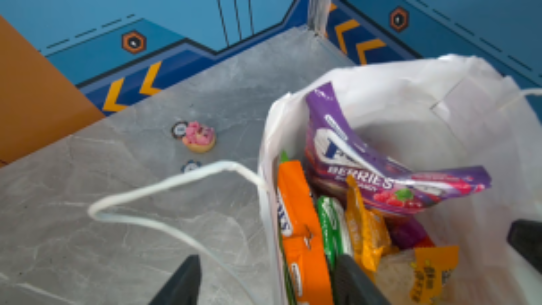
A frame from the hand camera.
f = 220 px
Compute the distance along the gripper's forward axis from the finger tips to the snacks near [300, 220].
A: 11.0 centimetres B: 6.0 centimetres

B

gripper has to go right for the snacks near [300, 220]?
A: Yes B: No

A

